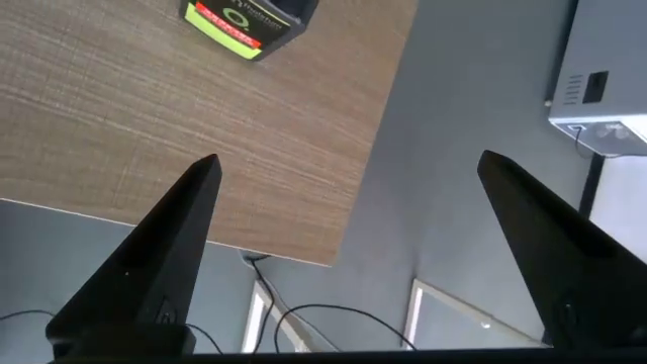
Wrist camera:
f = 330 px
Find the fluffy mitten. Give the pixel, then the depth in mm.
The camera can't see the fluffy mitten from here.
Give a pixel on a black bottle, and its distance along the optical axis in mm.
x=243, y=18, 198 mm
